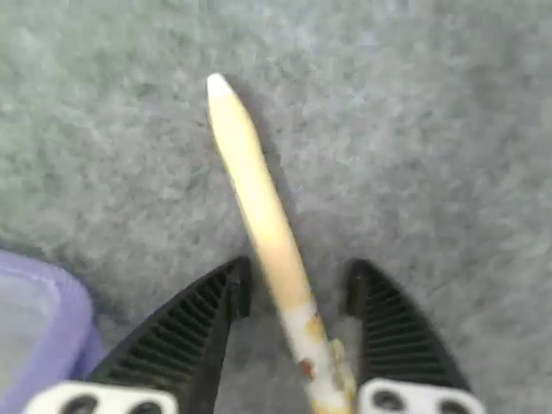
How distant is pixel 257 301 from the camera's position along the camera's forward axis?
0.122 metres

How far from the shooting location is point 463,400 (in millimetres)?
72

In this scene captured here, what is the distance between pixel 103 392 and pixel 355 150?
0.294 feet

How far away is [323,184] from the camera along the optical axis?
0.394 ft

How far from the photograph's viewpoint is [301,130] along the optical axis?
11.8 cm

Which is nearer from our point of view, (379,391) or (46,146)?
(379,391)

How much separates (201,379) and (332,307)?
0.053 m

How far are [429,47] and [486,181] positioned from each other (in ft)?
0.150

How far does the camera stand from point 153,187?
0.378 ft

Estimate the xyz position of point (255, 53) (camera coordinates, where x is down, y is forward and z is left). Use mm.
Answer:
(-45, 114, 8)

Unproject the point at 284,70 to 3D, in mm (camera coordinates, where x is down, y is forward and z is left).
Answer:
(-41, 115, 0)

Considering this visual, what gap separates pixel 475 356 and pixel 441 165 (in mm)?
66

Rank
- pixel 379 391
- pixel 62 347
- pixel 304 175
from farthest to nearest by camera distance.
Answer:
pixel 304 175 > pixel 62 347 > pixel 379 391

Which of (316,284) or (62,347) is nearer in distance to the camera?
(62,347)

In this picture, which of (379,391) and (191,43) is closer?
(379,391)

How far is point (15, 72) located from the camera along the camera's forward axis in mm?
108

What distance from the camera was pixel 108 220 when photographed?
4.52 inches

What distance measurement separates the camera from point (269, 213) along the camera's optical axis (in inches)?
4.40

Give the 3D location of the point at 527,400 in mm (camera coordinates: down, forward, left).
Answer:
(68, 136, -86)

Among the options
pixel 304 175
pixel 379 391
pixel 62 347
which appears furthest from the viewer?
pixel 304 175

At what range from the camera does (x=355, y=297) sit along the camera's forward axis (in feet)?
0.373

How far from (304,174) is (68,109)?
70 millimetres
